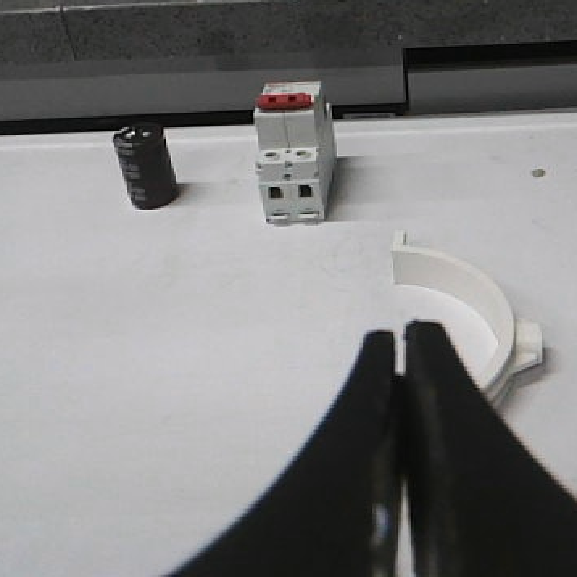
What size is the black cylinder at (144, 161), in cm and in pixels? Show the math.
Physical span ~ 5.2 cm
Endpoints: (135, 124), (156, 207)
Apparent span = sqrt((156 - 135)**2 + (207 - 124)**2) = 86 px
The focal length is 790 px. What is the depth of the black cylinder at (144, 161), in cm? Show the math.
Depth = focal length * physical span / apparent span = 790 * 5.2 / 86 = 47.8 cm
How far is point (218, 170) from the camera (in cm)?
52.7
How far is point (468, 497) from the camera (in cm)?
7.2
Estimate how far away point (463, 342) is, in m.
0.37
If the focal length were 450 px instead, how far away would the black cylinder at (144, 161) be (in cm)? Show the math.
Depth = focal length * physical span / apparent span = 450 * 5.2 / 86 = 27.2 cm
